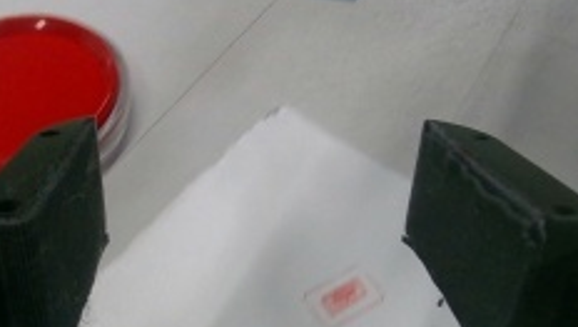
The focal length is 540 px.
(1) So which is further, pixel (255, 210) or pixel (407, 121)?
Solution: pixel (407, 121)
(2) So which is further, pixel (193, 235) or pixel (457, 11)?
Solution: pixel (457, 11)
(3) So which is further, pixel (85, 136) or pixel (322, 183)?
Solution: pixel (322, 183)
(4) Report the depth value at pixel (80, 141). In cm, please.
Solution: 9.4 cm
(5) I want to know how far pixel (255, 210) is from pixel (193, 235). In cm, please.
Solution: 2.2 cm
